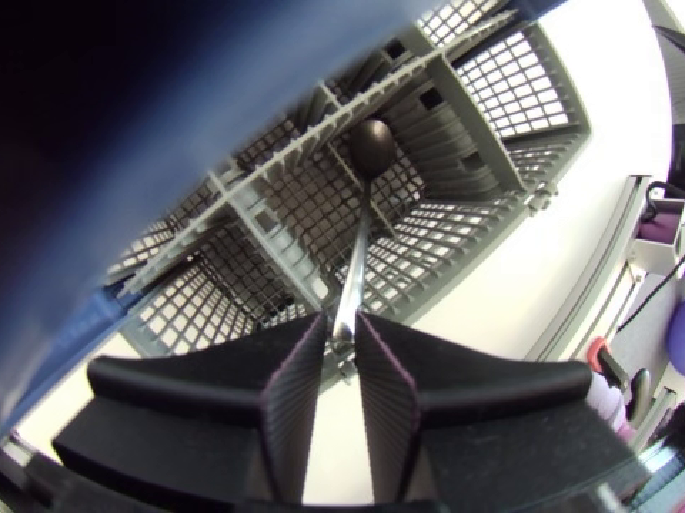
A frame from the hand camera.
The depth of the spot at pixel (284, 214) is 216 mm.
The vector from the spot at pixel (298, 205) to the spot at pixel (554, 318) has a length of 278 mm.
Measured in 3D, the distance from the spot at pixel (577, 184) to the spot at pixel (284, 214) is 285 mm.
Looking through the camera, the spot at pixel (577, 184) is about 260 mm away.
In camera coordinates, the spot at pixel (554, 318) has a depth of 282 mm.
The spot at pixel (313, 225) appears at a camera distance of 221 mm.
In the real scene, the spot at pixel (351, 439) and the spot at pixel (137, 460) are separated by 276 mm, point to point.
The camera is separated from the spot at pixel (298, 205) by 217 mm.
